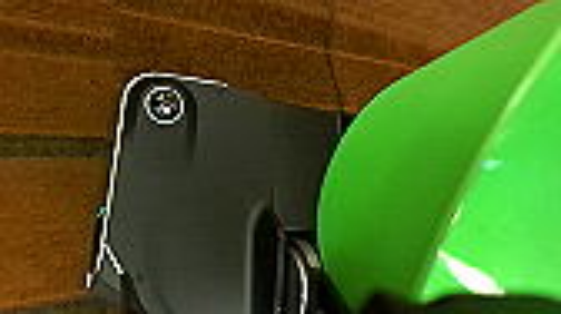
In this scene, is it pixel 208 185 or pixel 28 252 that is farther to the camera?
pixel 28 252

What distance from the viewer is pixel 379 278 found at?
0.098 meters

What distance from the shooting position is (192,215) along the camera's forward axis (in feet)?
1.400

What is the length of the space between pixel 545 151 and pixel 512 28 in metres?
0.091

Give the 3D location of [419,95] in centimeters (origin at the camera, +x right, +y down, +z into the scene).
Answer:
(5.0, -2.2, 11.0)

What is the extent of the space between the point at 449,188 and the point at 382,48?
108.8 cm

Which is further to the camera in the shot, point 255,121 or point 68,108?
point 68,108

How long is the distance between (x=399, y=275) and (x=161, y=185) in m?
0.385

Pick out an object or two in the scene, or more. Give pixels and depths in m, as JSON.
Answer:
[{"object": "green bowl", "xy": [452, 168], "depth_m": 0.084}]

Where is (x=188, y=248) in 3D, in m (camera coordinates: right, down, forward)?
(-0.126, 0.127, 0.417)

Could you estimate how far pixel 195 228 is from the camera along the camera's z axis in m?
0.425

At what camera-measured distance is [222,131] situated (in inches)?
18.48

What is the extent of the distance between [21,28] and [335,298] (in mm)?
808

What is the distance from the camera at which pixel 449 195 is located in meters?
0.082

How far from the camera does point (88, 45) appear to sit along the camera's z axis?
0.658m

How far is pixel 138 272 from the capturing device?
39.1 cm

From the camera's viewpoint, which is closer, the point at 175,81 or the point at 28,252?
the point at 175,81

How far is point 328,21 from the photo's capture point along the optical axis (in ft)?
3.084
